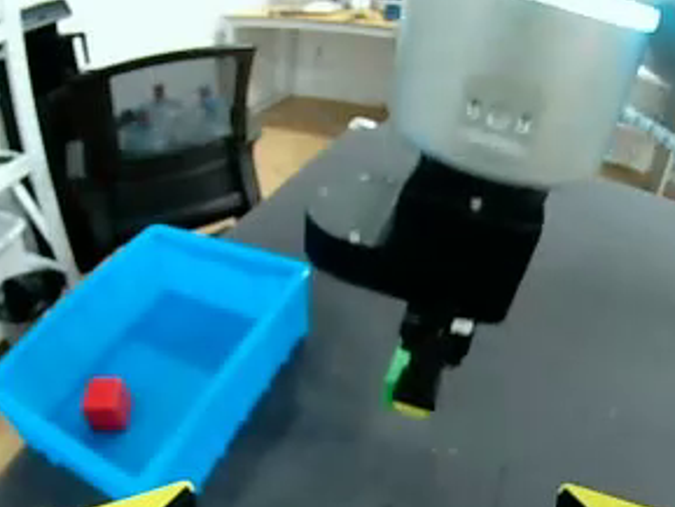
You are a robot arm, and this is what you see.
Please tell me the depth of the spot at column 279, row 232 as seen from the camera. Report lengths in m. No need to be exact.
Looks like 0.58 m.
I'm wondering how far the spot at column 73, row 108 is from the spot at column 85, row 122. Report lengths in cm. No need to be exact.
Looks like 5 cm.
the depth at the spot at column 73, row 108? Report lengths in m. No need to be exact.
It's 1.00 m away.
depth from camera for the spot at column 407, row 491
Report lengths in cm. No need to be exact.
I'd say 30 cm.
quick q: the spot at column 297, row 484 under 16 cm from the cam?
no
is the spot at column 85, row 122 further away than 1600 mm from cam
no
